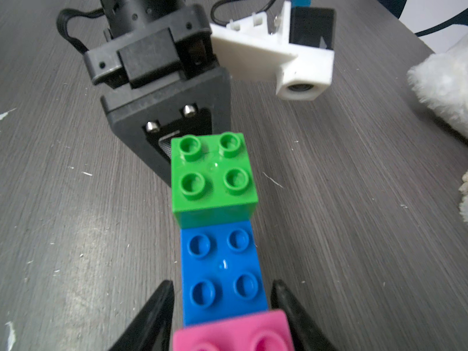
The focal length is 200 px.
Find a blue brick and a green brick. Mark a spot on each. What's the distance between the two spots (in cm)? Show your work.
Blue brick: pixel (221, 271), depth ~ 7.5 cm
Green brick: pixel (213, 185), depth ~ 7.4 cm
Gap in the image plane ~ 3.0 cm
Depth gap = 7.5 - 7.4 = 0.1 cm
Distance = sqrt(gap in the image plane**2 + depth gap**2) = sqrt(3.0**2 + 0.1**2) = 3.0 cm
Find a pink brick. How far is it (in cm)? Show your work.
Pixel: (260, 332)
Edges: (178, 330), (289, 330)
Span in pixels = 289 - 178 = 111 px
Actual span ~ 3.2 cm
Depth = focal length * actual span / span in pixels = 200 * 3.2 / 111 = 5.8 cm
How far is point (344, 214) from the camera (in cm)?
17.6
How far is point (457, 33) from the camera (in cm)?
32.1
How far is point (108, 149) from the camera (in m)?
0.20
